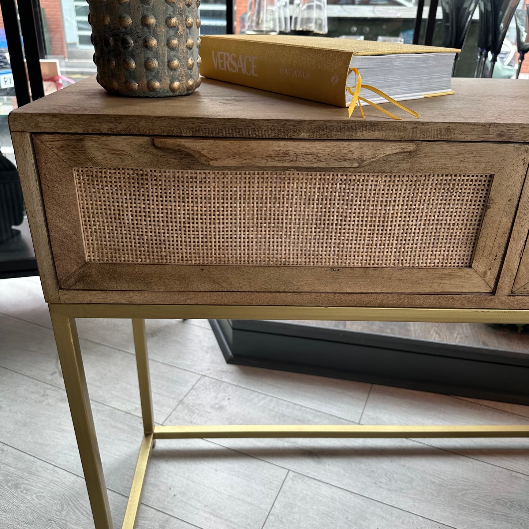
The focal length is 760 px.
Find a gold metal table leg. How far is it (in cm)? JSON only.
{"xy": [144, 374], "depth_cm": 135.6}
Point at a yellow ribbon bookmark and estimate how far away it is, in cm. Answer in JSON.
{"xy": [376, 91], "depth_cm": 84.9}
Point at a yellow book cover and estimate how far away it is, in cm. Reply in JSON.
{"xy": [295, 62], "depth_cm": 88.6}
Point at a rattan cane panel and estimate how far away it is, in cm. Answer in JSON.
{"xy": [281, 218], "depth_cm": 86.6}
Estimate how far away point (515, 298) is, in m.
0.91
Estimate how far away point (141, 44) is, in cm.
86.1
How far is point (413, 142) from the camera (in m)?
0.82
